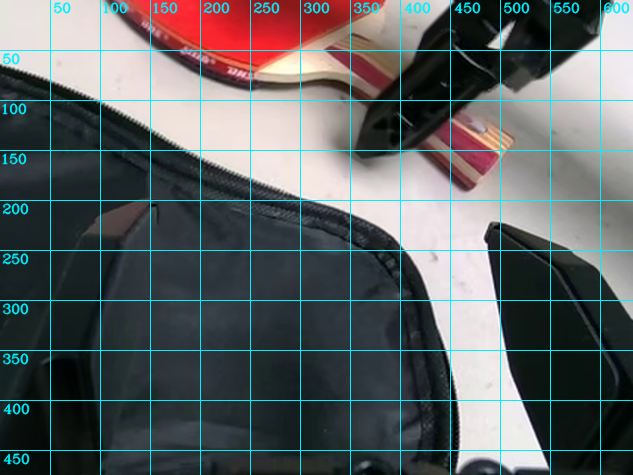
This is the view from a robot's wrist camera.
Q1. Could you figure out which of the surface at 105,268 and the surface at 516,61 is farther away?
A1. The surface at 516,61.

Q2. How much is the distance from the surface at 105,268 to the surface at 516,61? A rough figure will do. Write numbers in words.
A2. Nineteen centimetres.

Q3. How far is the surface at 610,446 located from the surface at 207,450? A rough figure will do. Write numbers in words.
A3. Twelve centimetres.

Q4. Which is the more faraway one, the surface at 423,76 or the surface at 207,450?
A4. The surface at 423,76.

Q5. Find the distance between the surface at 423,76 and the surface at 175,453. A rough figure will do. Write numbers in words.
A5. Seventeen centimetres.

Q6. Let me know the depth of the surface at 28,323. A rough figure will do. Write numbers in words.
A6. Eight centimetres.

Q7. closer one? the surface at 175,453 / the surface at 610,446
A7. The surface at 610,446.

